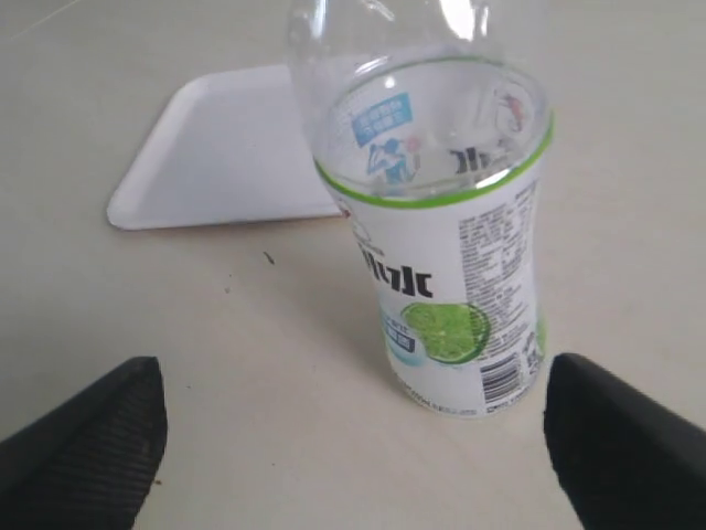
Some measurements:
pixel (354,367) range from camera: 277 mm
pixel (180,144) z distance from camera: 446 mm
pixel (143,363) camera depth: 98 mm
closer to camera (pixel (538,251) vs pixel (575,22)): Pixel (538,251)
